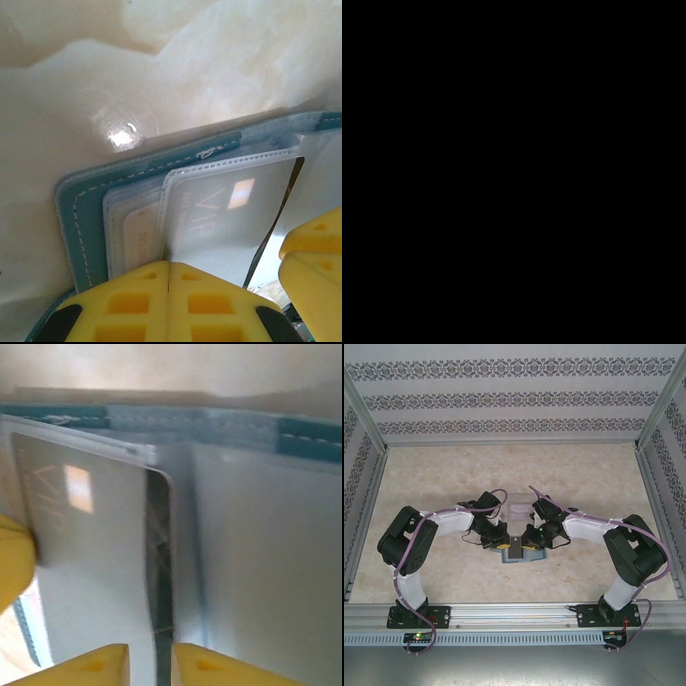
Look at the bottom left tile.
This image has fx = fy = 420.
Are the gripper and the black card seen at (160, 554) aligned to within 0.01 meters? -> nope
